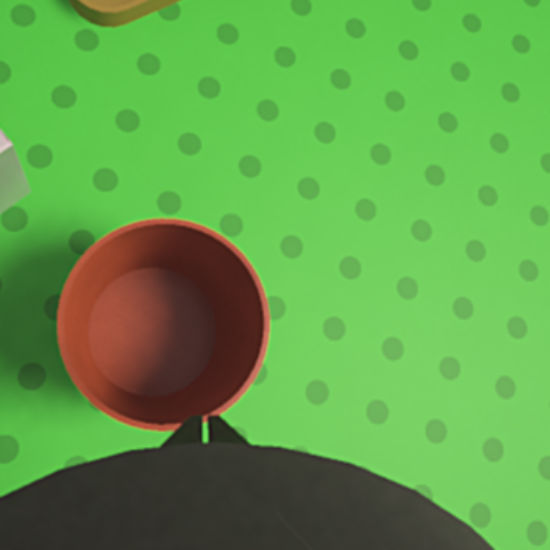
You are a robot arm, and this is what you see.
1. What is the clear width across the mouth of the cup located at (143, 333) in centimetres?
About 7 cm
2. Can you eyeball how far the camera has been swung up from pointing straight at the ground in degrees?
About 18°
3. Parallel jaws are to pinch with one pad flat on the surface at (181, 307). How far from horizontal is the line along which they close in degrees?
About 90°
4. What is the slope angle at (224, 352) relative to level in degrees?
About 78°
